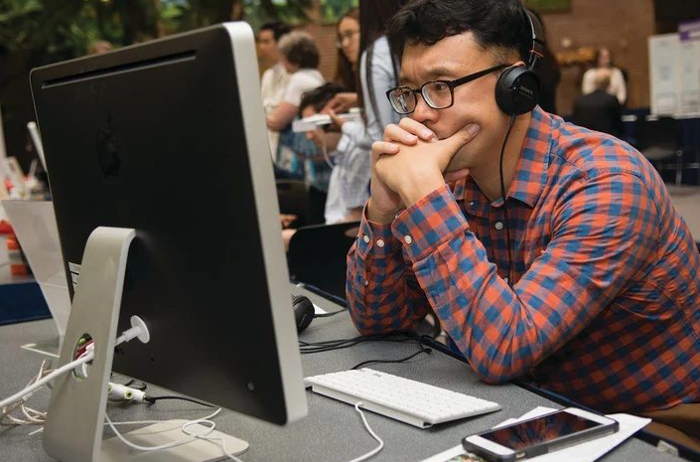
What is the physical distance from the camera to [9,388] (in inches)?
51.7

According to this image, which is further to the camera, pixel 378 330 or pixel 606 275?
pixel 378 330

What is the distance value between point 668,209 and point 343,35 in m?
2.61

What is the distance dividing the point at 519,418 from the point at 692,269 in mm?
481

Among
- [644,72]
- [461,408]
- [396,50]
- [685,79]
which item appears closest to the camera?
[461,408]

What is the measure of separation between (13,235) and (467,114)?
6.18 ft

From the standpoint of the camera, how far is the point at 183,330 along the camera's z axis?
0.89 meters

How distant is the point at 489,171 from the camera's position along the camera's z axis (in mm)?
1373

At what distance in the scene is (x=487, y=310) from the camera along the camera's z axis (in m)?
1.11

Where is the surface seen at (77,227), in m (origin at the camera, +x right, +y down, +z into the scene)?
(-0.37, -0.01, 1.05)

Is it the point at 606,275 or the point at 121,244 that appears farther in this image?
the point at 606,275

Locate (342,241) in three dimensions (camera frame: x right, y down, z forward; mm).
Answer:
(-25, 34, 2418)

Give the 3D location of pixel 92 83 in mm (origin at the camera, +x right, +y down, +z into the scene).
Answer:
(-313, -179, 941)

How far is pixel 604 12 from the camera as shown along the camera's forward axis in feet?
45.1

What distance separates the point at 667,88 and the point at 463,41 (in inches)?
373

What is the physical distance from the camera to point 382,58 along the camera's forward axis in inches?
97.2

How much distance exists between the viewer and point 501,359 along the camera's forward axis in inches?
42.9

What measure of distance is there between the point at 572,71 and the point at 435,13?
514 inches

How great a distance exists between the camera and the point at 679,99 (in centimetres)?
971

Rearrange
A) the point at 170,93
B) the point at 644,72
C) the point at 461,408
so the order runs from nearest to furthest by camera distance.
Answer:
the point at 170,93 < the point at 461,408 < the point at 644,72

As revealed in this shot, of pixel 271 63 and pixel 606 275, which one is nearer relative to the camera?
pixel 606 275

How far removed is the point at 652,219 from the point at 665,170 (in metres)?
8.47

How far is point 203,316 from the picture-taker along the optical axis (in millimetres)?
851
